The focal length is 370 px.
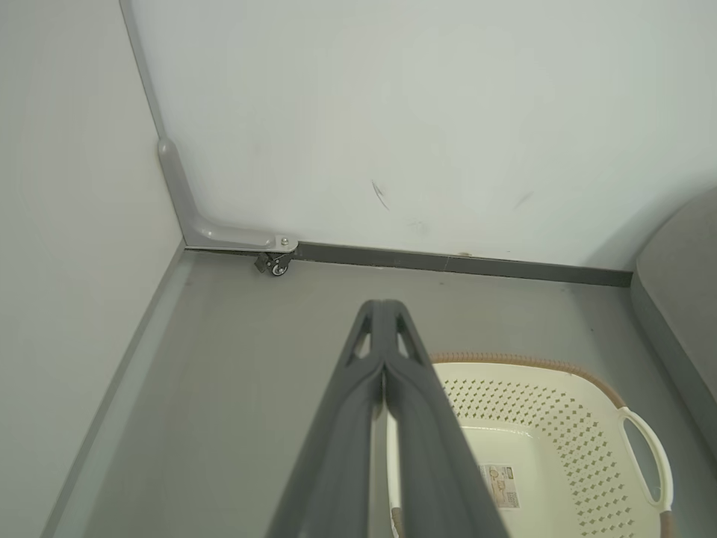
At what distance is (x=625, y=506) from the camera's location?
0.378m

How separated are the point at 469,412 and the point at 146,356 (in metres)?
0.491

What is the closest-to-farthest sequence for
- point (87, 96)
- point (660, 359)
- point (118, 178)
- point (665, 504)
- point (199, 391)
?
point (665, 504), point (87, 96), point (118, 178), point (199, 391), point (660, 359)

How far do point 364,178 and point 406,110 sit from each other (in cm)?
13.6

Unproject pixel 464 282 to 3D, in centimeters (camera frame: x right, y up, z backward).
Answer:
(22.1, -3.0, -75.0)

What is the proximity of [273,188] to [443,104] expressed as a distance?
32.0cm

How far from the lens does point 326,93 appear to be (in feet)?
1.741

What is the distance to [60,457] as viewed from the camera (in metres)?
0.407

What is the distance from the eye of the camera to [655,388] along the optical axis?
602mm

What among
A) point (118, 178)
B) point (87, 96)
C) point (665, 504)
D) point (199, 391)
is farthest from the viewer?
point (199, 391)

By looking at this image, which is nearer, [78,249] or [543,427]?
[78,249]

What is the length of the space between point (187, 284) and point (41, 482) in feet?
1.240

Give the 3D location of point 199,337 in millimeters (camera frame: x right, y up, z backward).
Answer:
(-260, -113, -631)

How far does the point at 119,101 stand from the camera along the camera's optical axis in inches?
18.55

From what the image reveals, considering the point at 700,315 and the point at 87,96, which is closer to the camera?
the point at 87,96

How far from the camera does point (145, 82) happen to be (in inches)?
20.33

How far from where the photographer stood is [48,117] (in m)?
0.365

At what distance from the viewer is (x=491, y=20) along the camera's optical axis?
1.441ft

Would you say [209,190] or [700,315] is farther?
[209,190]

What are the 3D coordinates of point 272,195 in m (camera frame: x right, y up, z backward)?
(-0.151, 0.131, -0.669)

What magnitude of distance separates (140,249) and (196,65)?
10.72 inches

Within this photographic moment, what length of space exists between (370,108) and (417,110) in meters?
0.070

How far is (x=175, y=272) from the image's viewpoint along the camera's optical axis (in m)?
0.674
